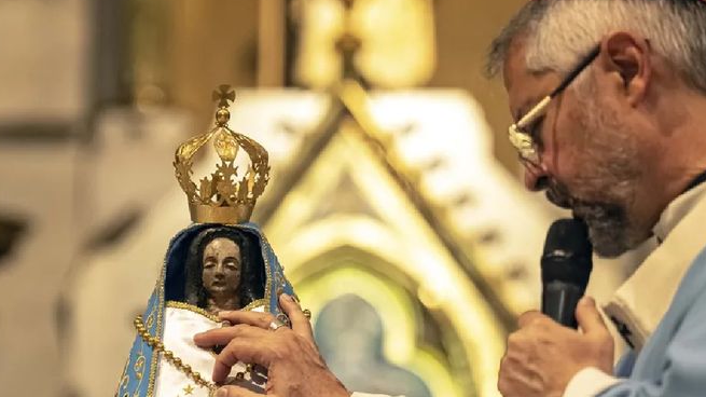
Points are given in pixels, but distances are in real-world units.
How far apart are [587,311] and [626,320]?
15 centimetres

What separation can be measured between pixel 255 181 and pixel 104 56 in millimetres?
4344

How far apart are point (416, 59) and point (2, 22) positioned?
4.84ft

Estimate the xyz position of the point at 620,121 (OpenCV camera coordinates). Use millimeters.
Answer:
(381, -110, 2889)

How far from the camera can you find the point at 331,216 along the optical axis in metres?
6.41

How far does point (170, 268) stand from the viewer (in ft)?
10.5

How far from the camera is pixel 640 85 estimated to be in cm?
288

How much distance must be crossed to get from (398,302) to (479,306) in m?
0.26

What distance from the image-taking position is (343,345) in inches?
252

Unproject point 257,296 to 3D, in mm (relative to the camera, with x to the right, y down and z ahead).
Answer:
(-153, 155, 3206)

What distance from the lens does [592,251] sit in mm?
2933

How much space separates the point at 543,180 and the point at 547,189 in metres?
0.04

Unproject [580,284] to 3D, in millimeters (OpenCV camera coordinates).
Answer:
(323, 122, 2867)

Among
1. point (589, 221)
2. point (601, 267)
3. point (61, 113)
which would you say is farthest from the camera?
point (61, 113)

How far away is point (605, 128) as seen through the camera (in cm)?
290

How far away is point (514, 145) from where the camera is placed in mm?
2972

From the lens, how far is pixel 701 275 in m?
2.74

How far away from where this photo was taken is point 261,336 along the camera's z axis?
9.96 feet

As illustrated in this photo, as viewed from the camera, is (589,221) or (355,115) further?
(355,115)

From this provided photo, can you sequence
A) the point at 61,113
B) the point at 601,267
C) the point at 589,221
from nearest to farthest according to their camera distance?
the point at 589,221
the point at 601,267
the point at 61,113

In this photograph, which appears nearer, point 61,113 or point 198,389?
point 198,389

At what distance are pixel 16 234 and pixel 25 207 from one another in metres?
0.99
